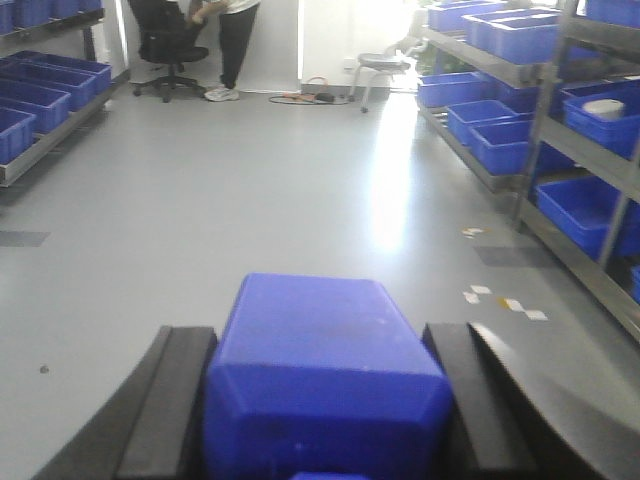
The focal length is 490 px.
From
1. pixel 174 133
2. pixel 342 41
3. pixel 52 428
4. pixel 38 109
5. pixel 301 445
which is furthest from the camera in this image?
pixel 342 41

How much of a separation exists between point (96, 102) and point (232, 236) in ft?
6.015

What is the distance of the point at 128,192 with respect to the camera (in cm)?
254.4

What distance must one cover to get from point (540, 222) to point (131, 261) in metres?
1.732

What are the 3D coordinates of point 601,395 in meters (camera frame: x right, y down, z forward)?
(0.836, 0.517, 1.444)

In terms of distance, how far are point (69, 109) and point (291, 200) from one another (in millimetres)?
1523

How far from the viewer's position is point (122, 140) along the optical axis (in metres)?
3.269

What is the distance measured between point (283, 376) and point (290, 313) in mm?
19

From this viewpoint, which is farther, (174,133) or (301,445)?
(174,133)

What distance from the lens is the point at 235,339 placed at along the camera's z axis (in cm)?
8.8

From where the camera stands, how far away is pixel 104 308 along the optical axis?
1.697m

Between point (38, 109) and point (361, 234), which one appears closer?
point (361, 234)

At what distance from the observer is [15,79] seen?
2.874 metres

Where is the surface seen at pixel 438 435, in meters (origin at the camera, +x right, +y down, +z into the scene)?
(0.020, 0.035, 0.081)

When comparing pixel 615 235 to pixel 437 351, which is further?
pixel 615 235

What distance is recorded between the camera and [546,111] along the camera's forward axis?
212.7 centimetres

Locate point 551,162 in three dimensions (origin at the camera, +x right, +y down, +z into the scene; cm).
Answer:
(108.8, -26.9, 228.7)

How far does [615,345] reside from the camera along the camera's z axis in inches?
64.85

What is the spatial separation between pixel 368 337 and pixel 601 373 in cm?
174.1

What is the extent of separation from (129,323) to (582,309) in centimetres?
161.4

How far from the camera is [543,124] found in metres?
2.152

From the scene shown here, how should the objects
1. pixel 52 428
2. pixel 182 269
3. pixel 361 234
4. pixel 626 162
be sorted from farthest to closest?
1. pixel 361 234
2. pixel 182 269
3. pixel 626 162
4. pixel 52 428

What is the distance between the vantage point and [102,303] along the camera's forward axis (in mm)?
1724
